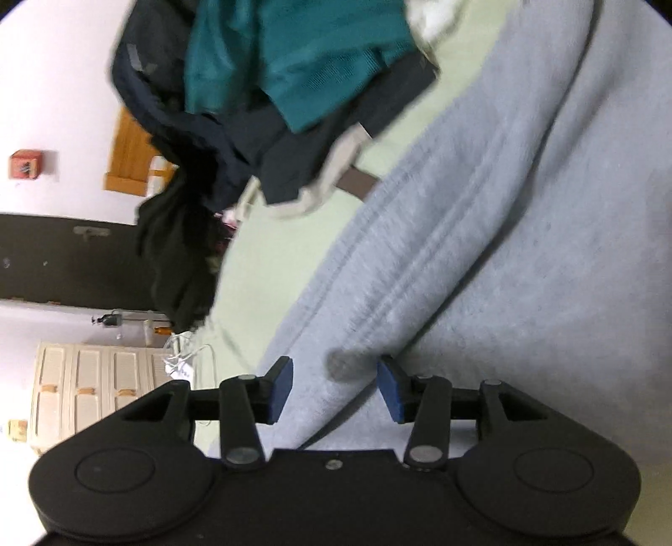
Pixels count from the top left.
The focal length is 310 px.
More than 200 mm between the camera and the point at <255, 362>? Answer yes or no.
Yes
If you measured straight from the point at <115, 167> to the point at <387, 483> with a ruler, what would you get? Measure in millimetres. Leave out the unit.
1844
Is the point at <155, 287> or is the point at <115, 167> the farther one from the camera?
point at <115, 167>
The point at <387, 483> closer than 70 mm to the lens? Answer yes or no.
Yes
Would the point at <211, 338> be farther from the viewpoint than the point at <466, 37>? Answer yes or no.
Yes
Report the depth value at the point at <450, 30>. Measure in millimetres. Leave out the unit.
176
